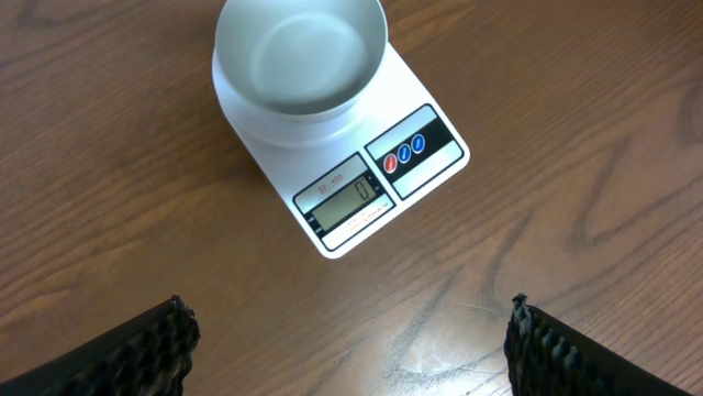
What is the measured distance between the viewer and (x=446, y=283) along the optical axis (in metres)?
0.300

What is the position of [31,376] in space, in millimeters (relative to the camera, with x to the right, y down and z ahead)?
(-53, 29, 58)

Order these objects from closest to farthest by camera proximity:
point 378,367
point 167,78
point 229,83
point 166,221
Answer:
point 229,83 < point 378,367 < point 166,221 < point 167,78

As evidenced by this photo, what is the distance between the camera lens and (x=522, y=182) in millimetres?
312

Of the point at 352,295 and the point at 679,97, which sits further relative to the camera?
the point at 679,97

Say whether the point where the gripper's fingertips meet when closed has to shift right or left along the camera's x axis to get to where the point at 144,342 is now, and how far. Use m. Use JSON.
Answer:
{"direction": "left", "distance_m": 0.046}

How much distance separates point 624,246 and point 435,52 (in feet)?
0.780

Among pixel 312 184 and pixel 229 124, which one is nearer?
pixel 312 184

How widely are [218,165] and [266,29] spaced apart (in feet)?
0.402

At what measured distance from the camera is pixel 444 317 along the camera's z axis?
296mm

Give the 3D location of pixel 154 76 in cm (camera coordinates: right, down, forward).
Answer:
(-18.8, -11.4, 33.2)

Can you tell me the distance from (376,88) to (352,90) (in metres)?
0.041

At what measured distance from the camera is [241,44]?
0.881ft

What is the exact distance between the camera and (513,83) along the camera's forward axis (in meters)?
0.326

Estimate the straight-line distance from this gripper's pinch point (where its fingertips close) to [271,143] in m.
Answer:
0.203

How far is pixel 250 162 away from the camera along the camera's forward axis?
0.318 metres

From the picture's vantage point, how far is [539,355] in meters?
0.088

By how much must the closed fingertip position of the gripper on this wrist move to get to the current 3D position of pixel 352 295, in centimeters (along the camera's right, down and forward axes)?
(-0.1, 4.8, 20.5)

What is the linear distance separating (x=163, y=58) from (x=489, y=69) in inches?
12.05

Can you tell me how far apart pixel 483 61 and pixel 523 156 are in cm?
9.6

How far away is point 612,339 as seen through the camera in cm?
29.1

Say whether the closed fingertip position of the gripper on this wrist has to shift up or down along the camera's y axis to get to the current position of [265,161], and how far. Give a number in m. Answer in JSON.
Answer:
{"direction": "up", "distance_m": 0.064}

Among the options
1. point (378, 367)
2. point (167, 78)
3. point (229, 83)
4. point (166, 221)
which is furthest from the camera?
point (167, 78)

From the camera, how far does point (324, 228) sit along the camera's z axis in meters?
0.291

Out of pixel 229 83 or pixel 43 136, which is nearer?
pixel 229 83

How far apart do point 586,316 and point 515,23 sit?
26.9 cm

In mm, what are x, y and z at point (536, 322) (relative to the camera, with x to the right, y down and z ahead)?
(46, 32, 90)
